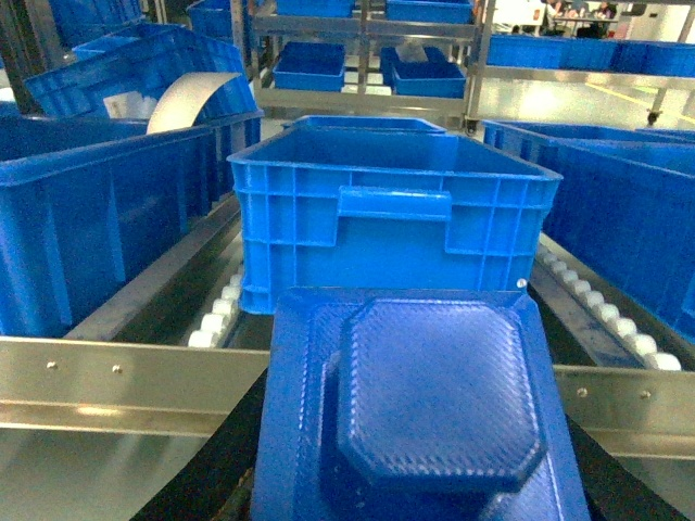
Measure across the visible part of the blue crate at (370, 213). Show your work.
Physical size: about 29.3 cm
Edge pixels: (244, 223), (551, 200)
Apparent size = sqrt((551 - 244)^2 + (223 - 200)^2) = 308 px
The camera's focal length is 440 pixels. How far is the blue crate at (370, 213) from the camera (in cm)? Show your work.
Distance = focal length * physical size / apparent size = 440 * 29.3 / 308 = 41.9 cm
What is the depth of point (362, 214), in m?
0.40
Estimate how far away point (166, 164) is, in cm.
60.3
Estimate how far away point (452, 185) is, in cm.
40.0
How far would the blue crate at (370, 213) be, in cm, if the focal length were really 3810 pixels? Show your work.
Distance = focal length * physical size / apparent size = 3810 * 29.3 / 308 = 362.4 cm
